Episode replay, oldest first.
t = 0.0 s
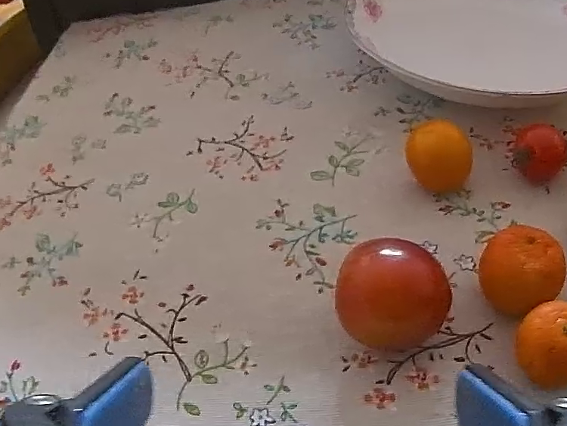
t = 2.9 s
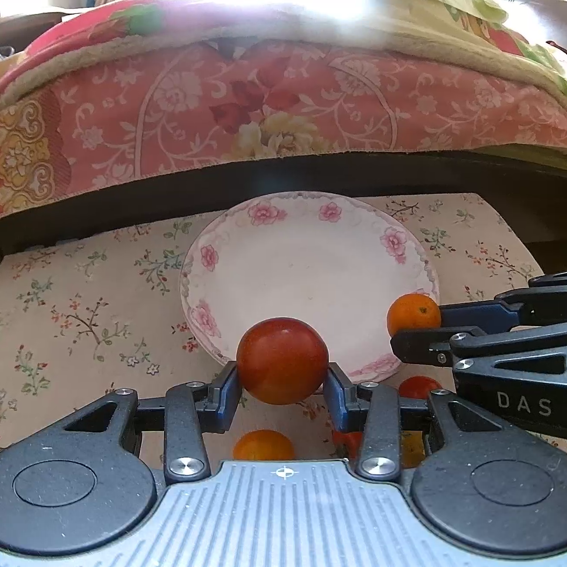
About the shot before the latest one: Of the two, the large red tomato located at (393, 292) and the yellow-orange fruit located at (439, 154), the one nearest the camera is the large red tomato.
